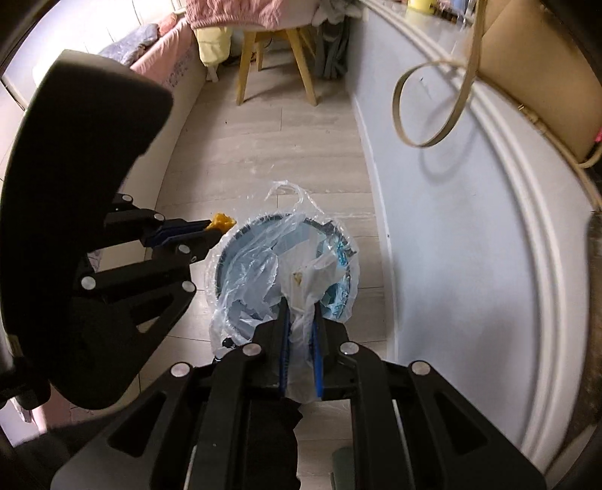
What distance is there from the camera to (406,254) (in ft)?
1.671

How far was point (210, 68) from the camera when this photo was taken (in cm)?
92.4

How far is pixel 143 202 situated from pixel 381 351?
100.1 centimetres

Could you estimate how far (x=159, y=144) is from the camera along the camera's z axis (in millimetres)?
782

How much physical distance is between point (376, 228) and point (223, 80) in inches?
48.78

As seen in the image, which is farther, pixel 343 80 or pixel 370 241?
pixel 343 80

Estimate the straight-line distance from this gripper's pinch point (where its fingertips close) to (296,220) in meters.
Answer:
0.272

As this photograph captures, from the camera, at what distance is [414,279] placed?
1.534ft

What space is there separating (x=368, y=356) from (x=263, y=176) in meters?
0.808

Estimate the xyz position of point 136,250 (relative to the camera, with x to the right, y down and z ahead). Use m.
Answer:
(-0.615, -0.003, 0.704)

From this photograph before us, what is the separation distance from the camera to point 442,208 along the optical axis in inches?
13.11

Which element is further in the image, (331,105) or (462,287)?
(331,105)

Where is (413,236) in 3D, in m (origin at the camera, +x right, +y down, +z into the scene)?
(0.256, -0.031, 0.465)

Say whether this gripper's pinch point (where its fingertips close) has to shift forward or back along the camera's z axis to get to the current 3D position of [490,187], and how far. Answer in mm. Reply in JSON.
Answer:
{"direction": "forward", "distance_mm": 72}

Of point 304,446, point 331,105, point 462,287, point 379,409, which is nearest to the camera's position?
point 379,409

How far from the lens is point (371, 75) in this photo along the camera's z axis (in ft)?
1.912

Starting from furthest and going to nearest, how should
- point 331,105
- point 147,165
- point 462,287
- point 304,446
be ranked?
point 331,105
point 147,165
point 304,446
point 462,287

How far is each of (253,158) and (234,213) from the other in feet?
0.812

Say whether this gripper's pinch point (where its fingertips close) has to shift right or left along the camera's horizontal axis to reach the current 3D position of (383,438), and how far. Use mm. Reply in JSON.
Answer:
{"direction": "right", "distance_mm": 20}

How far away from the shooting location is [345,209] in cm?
74.4

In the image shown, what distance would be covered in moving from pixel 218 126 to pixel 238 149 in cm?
21.2

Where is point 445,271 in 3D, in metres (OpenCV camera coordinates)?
(0.252, 0.036, 0.336)

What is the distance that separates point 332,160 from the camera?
80.6 centimetres

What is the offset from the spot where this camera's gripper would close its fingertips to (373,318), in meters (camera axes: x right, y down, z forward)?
(0.224, 0.168, 0.516)

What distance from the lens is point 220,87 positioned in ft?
3.335

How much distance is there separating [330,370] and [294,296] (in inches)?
1.98
